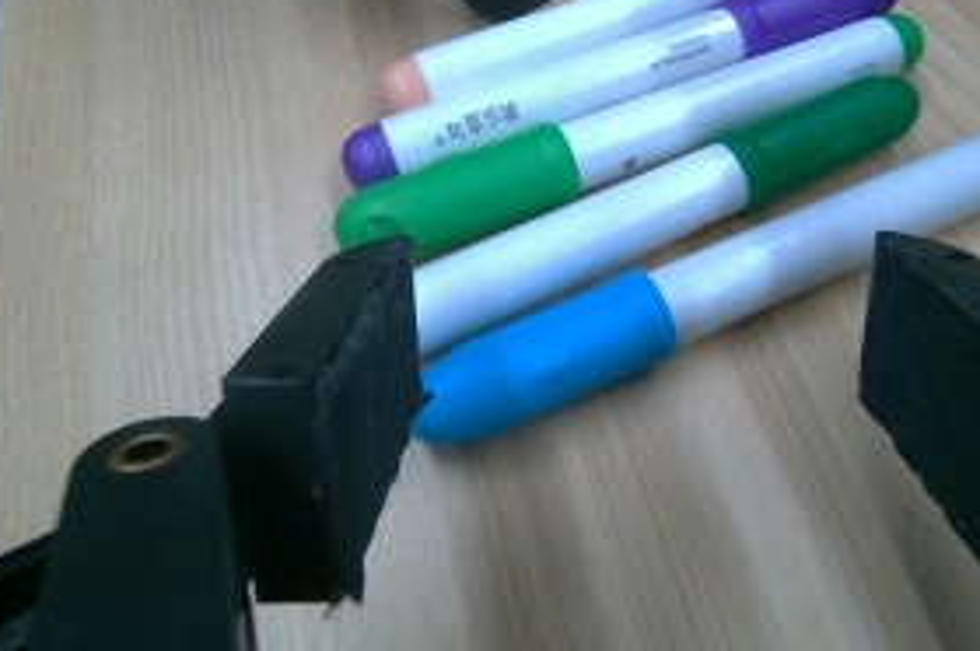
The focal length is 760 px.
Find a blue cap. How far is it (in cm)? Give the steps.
Position in the image: (586, 344)
Endpoints: (519, 319), (557, 408)
Size in pixels = √((557 − 519)² + (408 − 319)²) = 97 px
Physical size ≈ 1.6 cm
Distance from the camera = focal length × physical size / size in pixels = 760 × 1.6 / 97 = 12.5 cm
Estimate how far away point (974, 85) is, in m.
0.180
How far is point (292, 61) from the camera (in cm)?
18.1
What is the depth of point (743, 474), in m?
0.132
